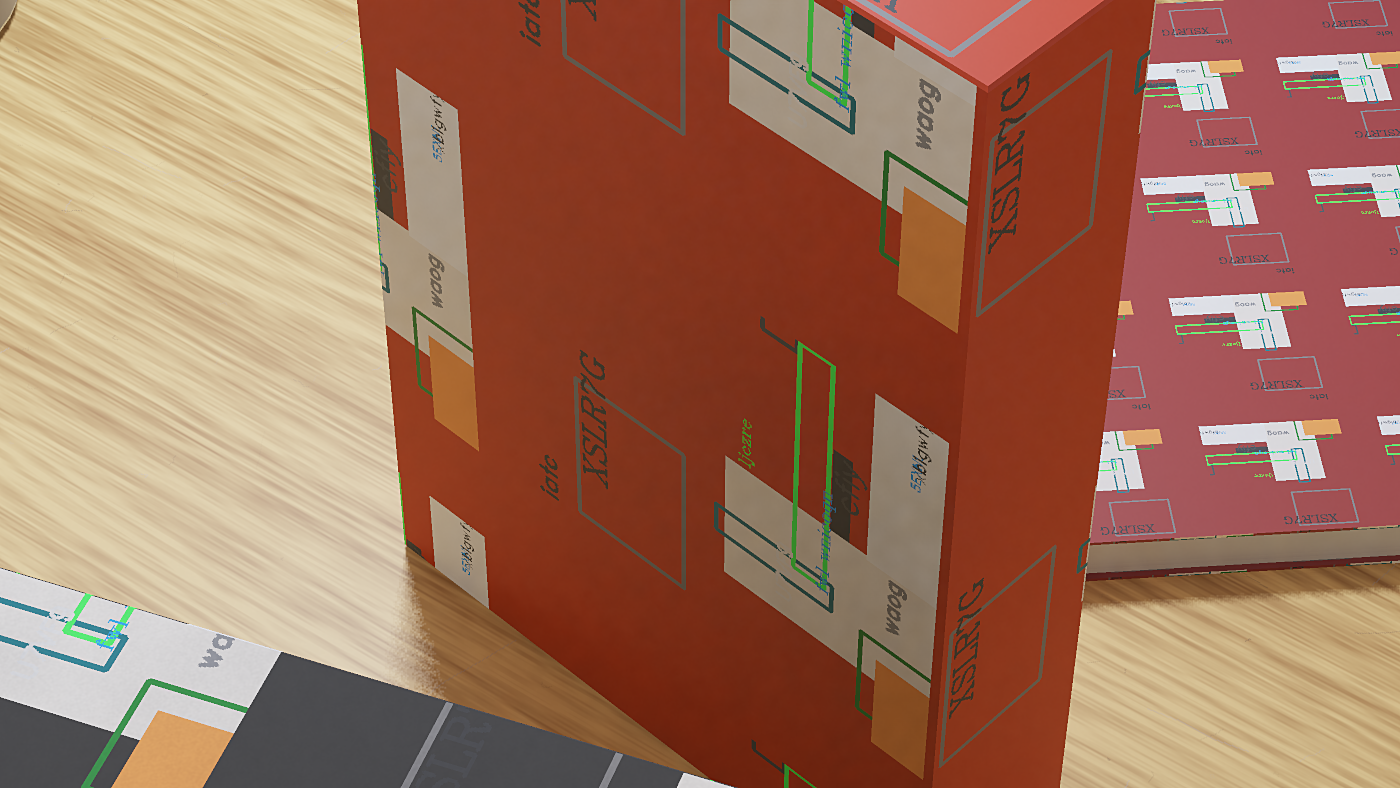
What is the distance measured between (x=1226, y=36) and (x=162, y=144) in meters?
0.328

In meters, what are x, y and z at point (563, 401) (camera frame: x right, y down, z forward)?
(-0.033, 0.002, 0.887)

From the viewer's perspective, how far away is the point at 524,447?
36.00 inches

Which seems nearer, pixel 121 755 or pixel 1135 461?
pixel 121 755

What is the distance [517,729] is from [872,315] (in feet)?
0.423

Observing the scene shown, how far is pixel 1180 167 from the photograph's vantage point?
1077 mm

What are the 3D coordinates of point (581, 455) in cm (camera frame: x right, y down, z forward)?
(-2.9, 1.5, 89.5)

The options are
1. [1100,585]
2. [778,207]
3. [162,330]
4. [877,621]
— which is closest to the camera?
[778,207]

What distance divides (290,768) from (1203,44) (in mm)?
514

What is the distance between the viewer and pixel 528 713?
956 mm

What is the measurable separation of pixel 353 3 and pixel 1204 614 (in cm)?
35.2

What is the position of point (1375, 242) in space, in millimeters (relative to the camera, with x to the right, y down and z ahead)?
(197, -44, 1055)

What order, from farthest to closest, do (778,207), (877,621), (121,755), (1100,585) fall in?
(1100,585)
(877,621)
(778,207)
(121,755)

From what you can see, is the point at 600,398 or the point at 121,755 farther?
the point at 600,398

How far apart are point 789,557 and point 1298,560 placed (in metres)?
0.201

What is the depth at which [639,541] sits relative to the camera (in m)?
0.898

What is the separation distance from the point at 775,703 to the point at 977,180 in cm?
21.6

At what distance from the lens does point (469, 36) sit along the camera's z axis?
32.49 inches

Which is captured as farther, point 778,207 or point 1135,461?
point 1135,461

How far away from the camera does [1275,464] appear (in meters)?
0.996

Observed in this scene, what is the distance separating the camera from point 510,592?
965mm

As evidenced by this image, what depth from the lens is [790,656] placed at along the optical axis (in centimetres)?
87.5

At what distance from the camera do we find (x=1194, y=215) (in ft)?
3.488
